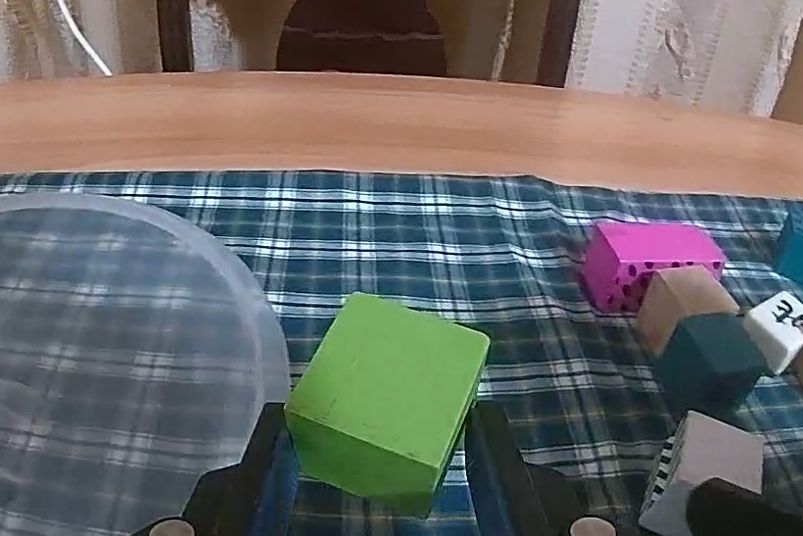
In the OpenGL convention, where the camera looks down the negative z axis, which object has the more negative z value, the pink block at (626,256) or the green block at (381,402)? -> The pink block.
Splitting the image with a vertical line between the pink block at (626,256) and the green block at (381,402), is the pink block at (626,256) in the left or right part? -> Right.
Imagine showing someone this image flipped left-to-right; which object would they see farther right, the green block at (381,402) or the pink block at (626,256)? -> The green block.
To get the green block at (381,402) sharp after focusing on the pink block at (626,256), would the focus have to move closer in? -> Yes.
If a printer prints this photo starting from its bottom edge, which of the green block at (381,402) or the pink block at (626,256) gets printed first? -> The green block.
